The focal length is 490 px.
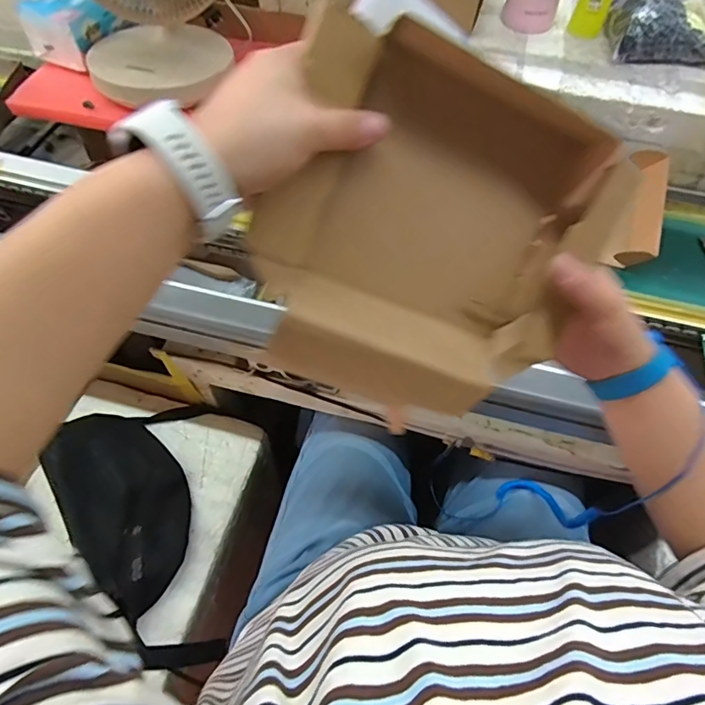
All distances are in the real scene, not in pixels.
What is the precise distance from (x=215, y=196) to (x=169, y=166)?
25mm

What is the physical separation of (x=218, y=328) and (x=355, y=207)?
0.292 m

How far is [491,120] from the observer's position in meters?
0.301

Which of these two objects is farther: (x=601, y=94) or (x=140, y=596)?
(x=601, y=94)

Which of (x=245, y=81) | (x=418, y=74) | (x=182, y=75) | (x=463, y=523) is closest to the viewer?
(x=245, y=81)

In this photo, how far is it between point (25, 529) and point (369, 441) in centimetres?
43.8

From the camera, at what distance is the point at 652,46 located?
685mm

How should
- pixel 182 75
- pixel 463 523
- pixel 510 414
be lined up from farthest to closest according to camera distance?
pixel 182 75 > pixel 463 523 > pixel 510 414

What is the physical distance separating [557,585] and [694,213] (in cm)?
58.1

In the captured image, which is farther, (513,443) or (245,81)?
(513,443)

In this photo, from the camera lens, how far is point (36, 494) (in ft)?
2.035

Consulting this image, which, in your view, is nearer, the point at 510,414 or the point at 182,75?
the point at 510,414

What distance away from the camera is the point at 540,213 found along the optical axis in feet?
1.071

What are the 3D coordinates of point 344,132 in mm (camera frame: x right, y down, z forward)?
(-4, -121, 270)

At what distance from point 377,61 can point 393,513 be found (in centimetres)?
45.8

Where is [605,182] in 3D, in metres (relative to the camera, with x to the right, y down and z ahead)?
(0.153, -0.103, 0.299)

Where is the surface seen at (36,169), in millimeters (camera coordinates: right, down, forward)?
(-417, -242, 650)

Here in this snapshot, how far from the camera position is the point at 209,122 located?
230 mm

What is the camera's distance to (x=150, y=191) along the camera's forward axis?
0.741 ft

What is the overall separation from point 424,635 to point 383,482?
0.371 m

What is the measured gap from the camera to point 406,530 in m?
0.447

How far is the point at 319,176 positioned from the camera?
0.287m

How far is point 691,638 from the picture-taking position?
24.1cm
